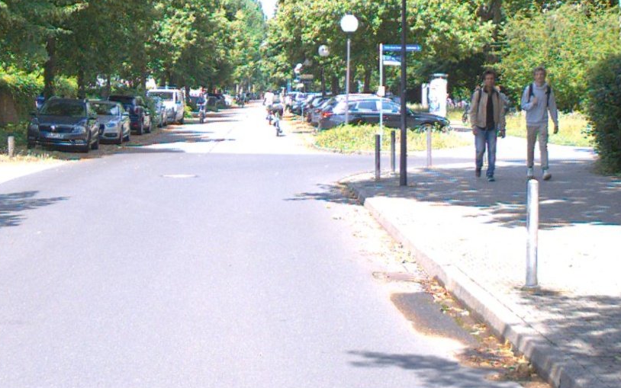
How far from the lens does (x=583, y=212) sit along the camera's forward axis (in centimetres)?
1559

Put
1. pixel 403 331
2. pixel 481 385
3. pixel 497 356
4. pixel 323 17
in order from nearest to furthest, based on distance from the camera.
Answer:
1. pixel 481 385
2. pixel 497 356
3. pixel 403 331
4. pixel 323 17

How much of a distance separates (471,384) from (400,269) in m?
4.73

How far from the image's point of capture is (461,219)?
48.2 feet

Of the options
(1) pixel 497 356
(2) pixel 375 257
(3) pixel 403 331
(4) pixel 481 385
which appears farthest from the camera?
(2) pixel 375 257

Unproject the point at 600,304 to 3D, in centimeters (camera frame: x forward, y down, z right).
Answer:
(877, 72, 198)

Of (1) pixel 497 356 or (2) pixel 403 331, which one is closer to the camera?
(1) pixel 497 356

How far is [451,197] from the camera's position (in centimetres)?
1799

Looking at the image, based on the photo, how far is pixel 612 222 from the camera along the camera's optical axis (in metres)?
14.1

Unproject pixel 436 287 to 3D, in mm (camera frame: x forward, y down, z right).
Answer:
(10541, 740, 1047)

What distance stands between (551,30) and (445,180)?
39170 mm

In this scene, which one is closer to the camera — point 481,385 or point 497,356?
point 481,385

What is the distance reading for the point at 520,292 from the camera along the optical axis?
9.50 m

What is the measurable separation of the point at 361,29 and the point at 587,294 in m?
40.9

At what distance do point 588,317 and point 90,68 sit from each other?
35510mm

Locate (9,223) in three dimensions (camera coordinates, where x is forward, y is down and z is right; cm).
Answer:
(1504, 36, -372)

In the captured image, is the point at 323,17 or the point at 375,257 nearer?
the point at 375,257

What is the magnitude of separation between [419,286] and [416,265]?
4.85ft

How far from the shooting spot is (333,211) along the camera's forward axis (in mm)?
17043

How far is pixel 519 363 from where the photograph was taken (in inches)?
301

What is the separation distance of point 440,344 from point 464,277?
2.19m

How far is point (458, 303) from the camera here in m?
10.2

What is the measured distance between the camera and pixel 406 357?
7.76m
